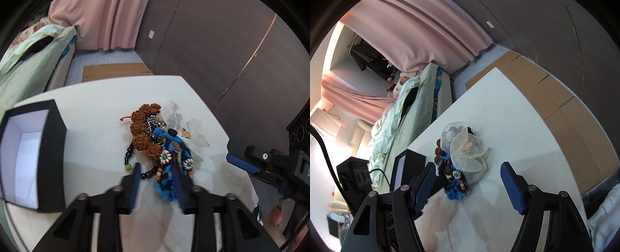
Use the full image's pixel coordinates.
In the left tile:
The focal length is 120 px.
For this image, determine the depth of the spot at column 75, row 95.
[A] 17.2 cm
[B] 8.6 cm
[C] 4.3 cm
[A]
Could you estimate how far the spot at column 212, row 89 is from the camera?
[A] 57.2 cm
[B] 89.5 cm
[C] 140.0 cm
[A]
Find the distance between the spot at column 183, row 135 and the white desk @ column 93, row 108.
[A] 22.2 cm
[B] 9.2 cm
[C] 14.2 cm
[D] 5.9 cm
[C]
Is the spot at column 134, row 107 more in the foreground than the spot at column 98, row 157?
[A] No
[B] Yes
[A]
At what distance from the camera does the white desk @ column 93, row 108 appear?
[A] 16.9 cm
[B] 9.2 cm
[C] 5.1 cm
[A]
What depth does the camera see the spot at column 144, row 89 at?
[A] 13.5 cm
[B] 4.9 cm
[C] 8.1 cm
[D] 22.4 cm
[D]
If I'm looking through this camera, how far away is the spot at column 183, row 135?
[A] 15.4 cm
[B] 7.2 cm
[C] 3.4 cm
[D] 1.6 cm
[A]
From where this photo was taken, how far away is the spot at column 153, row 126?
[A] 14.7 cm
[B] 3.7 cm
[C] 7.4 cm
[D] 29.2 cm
[A]
